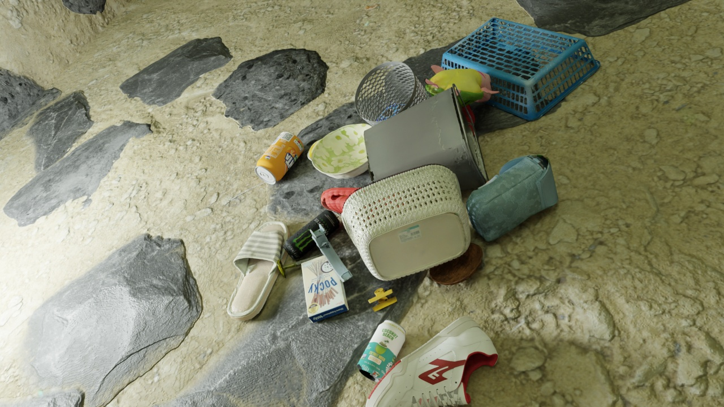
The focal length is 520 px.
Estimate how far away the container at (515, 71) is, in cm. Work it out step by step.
Edges: (441, 66), (599, 63)
True size parallel to the image plane ≈ 41.6 cm
Size in pixels = √((599 - 441)² + (66 - 63)²) = 158 px
Distance = focal length · true size / size in pixels = 520 · 41.6 / 158 = 136.9 cm
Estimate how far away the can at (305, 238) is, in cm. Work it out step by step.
Edges: (287, 253), (336, 216)
True size parallel to the image plane ≈ 14.0 cm
Size in pixels = √((336 - 287)² + (253 - 216)²) = 61 px
Distance = focal length · true size / size in pixels = 520 · 14.0 / 61 = 119.3 cm
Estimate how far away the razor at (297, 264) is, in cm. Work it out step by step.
Edges: (277, 261), (318, 256)
True size parallel to the image plane ≈ 9.3 cm
Size in pixels = √((318 - 277)² + (261 - 256)²) = 41 px
Distance = focal length · true size / size in pixels = 520 · 9.3 / 41 = 118.0 cm
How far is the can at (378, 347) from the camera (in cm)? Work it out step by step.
Edges: (397, 324), (368, 378)
True size parallel to the image plane ≈ 11.1 cm
Size in pixels = √((397 - 368)² + (378 - 324)²) = 61 px
Distance = focal length · true size / size in pixels = 520 · 11.1 / 61 = 94.6 cm
